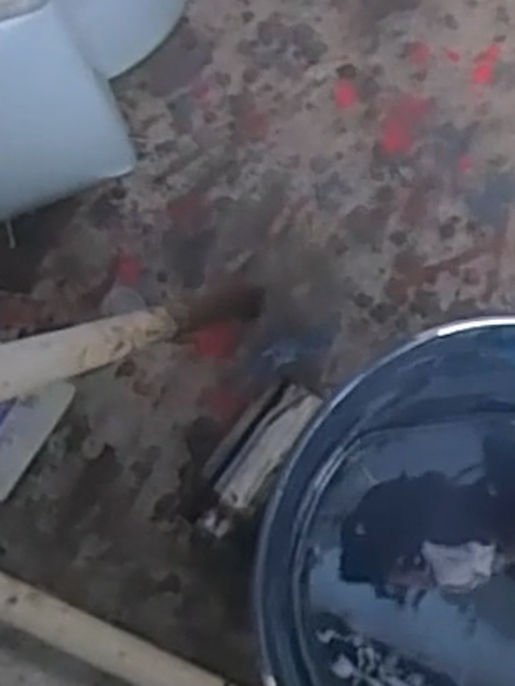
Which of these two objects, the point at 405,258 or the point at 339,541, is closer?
the point at 339,541

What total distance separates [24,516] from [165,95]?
42.0 centimetres

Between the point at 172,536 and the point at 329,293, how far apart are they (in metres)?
0.26

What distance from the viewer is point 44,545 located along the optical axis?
0.95 meters

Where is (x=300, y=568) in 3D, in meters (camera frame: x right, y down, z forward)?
(0.034, 0.163, 0.794)

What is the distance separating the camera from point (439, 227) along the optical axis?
98.3 centimetres

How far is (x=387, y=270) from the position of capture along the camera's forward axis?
3.199 feet

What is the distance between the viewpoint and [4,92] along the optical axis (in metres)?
0.80

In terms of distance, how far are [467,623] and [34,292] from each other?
19.37 inches

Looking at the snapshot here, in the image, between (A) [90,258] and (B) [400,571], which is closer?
(B) [400,571]

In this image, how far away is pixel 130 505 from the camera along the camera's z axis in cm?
94.8

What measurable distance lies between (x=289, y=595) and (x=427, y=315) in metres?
0.30

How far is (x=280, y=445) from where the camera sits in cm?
85.8

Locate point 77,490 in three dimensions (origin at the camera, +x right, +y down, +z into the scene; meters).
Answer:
(-0.155, 0.124, 0.954)

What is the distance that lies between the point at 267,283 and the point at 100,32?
280mm

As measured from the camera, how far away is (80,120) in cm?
89.1

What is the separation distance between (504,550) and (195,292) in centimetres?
37.2

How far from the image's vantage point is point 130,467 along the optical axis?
3.118 feet

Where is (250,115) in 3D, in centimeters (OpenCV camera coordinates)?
(-0.7, -22.8, 102.1)

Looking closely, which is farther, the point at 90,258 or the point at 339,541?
the point at 90,258

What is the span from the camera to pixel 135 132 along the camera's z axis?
1.03 m
